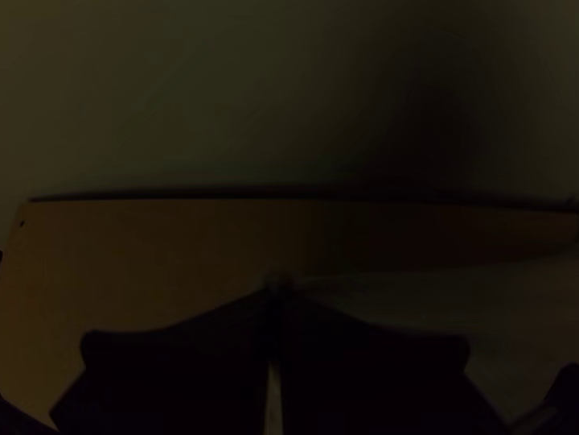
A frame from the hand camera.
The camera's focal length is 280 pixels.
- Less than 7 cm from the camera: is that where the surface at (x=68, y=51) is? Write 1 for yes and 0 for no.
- 0
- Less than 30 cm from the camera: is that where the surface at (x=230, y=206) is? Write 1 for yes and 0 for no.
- 1
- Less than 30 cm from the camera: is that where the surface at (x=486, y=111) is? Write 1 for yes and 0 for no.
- 1
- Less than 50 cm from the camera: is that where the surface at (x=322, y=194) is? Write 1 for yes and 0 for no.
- 1
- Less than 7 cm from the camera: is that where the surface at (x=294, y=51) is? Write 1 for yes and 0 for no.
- 0
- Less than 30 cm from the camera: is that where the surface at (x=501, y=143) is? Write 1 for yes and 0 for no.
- 1
